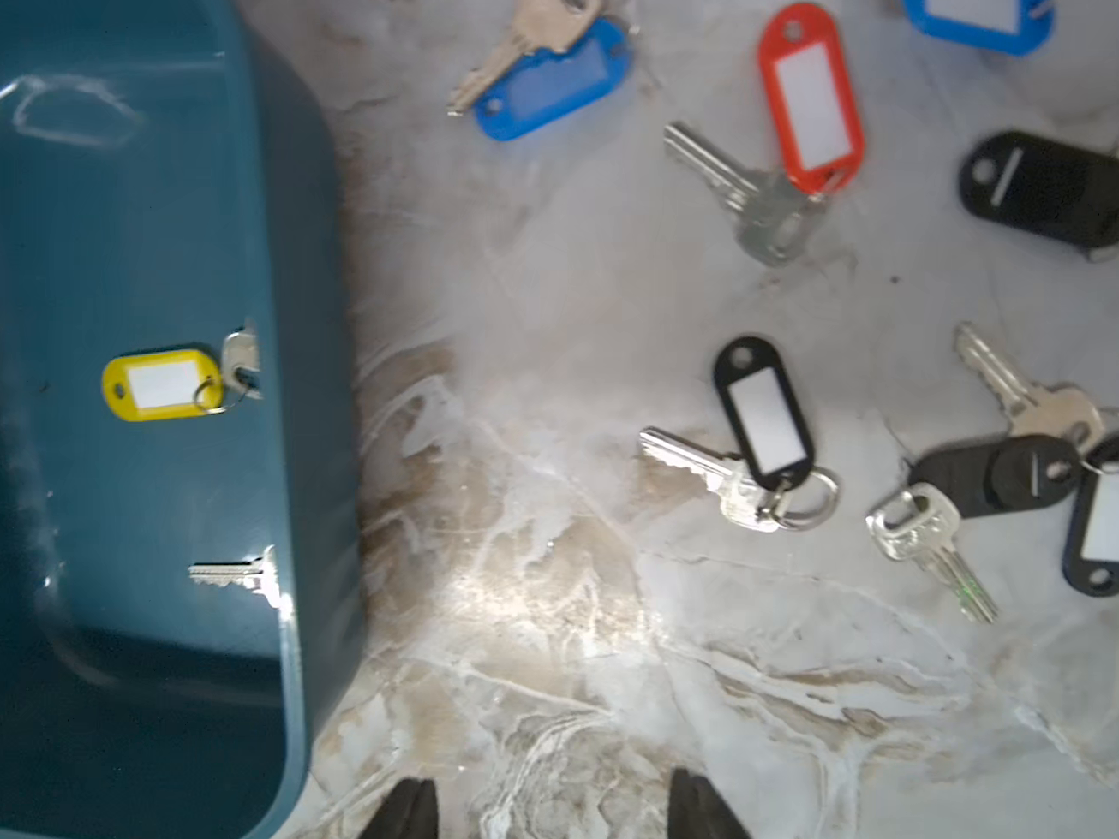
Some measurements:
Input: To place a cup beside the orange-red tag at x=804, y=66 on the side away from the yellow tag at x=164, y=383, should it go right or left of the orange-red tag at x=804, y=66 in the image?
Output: Right.
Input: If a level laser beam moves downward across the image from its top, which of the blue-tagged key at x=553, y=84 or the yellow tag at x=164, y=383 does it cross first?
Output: The blue-tagged key.
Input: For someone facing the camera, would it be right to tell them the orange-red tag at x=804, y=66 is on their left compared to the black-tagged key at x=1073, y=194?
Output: No.
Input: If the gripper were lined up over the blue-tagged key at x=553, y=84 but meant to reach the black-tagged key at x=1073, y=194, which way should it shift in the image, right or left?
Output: Right.
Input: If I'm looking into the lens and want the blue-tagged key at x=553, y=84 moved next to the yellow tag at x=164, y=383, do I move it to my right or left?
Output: Right.
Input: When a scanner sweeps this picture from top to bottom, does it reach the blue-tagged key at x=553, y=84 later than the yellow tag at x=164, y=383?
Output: No.
